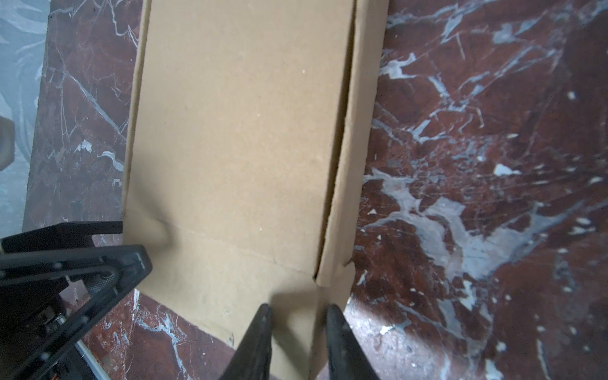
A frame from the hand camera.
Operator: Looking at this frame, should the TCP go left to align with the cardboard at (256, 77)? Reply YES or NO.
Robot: YES
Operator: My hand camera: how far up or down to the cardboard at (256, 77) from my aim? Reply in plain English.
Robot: 0.087 meters up in the tool frame.
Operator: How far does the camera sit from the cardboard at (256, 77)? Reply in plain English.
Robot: I'd say 0.101 meters.
